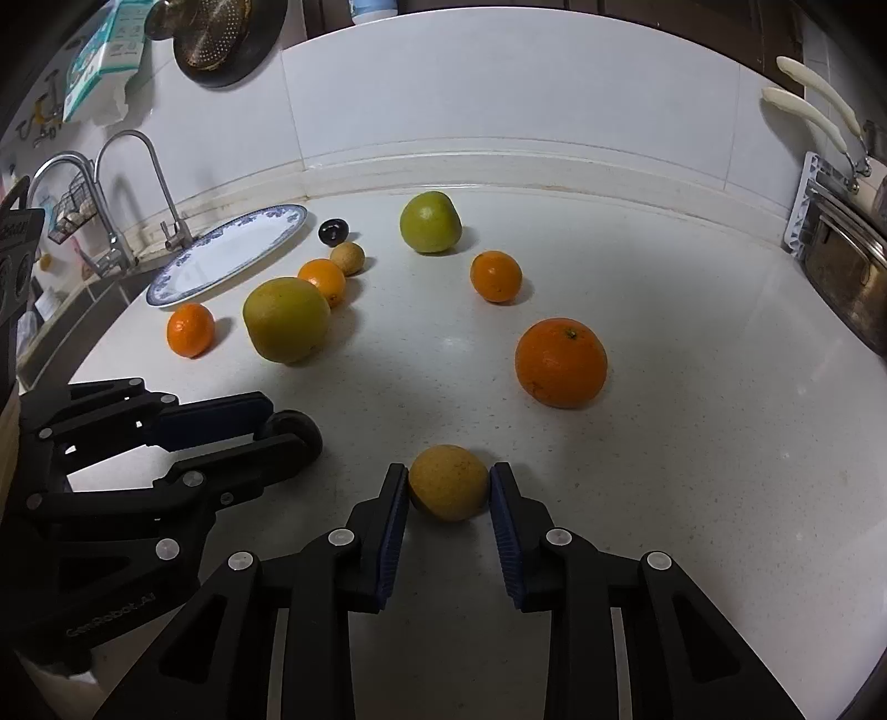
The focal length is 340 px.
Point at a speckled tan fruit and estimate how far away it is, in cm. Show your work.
Pixel: (448, 481)
Endpoints: (415, 458), (482, 505)
Apparent span = √((482 − 415)² + (505 − 458)²) = 82 px
Physical span ≈ 2.8 cm
Distance = focal length × physical span / apparent span = 340 × 2.8 / 82 = 11.6 cm
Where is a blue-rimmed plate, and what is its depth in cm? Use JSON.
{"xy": [229, 248], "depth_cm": 33.6}
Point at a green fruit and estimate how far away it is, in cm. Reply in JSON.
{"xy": [429, 218], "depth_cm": 22.7}
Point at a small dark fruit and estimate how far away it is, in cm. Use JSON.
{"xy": [334, 231], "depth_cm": 27.6}
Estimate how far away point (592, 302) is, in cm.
20.5
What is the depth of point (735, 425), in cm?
13.4
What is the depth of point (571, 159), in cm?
32.7
